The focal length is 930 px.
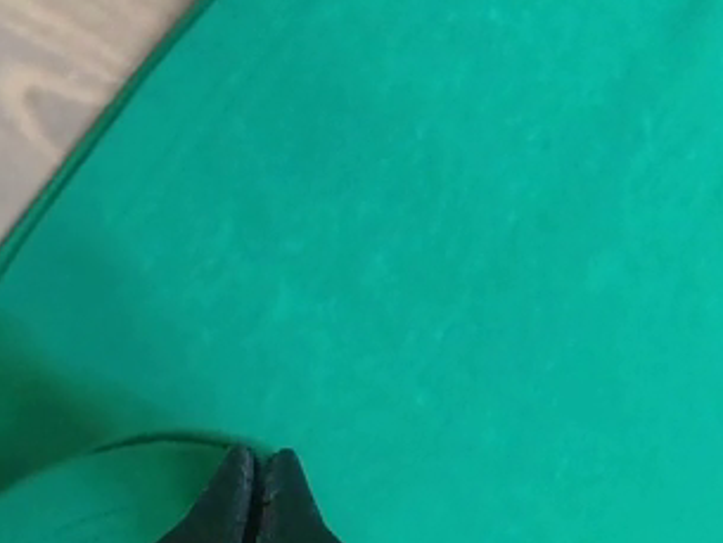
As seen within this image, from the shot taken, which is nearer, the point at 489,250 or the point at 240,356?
the point at 240,356

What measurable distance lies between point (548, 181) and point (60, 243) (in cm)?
14.7

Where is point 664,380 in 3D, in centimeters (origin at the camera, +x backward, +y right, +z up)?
(-32.5, 10.4, -3.8)

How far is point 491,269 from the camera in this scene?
271 mm

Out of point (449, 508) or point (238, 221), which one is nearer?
point (238, 221)

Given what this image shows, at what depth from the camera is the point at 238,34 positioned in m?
0.216

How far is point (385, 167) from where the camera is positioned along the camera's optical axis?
0.804 feet

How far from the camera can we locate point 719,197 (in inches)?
12.94

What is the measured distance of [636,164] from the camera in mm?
302

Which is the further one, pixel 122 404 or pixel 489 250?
pixel 489 250

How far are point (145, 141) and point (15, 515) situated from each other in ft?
0.290

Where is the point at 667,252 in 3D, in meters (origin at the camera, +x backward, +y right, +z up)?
(-0.316, 0.101, 0.006)

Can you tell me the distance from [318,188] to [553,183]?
82 mm

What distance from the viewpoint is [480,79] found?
0.854 feet

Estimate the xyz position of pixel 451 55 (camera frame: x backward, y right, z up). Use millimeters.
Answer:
(-253, 23, 57)

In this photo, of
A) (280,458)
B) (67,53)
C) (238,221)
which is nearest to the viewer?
(280,458)

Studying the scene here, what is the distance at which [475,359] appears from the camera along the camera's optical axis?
0.271 metres

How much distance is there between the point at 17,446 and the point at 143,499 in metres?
0.035

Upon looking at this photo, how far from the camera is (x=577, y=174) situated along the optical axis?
28.7cm

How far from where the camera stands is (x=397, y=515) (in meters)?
0.262

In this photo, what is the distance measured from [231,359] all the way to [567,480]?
0.134 metres

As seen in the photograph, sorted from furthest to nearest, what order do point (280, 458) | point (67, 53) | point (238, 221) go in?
point (238, 221), point (67, 53), point (280, 458)

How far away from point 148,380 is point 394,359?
0.072m
